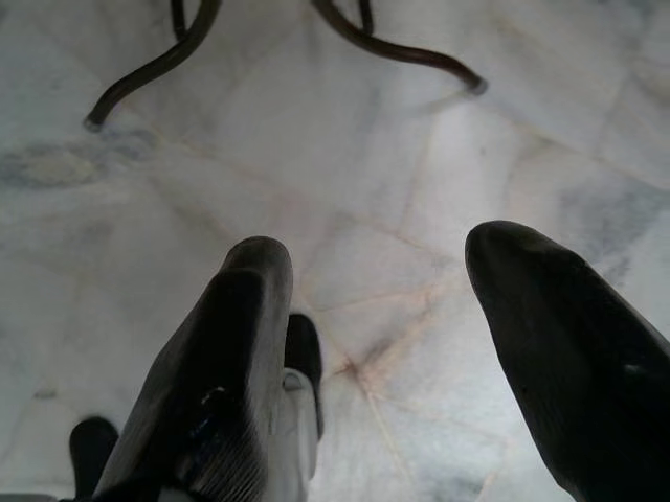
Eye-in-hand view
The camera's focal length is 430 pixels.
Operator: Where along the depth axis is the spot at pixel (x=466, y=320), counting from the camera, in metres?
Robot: around 0.651m
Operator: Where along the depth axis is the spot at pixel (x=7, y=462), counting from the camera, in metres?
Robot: around 0.614m
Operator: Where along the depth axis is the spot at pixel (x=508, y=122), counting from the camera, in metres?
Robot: around 0.697m
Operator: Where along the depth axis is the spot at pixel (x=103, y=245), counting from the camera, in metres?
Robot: around 0.651m
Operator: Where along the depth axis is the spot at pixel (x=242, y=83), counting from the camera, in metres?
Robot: around 0.687m
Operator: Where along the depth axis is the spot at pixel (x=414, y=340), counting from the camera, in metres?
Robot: around 0.645m
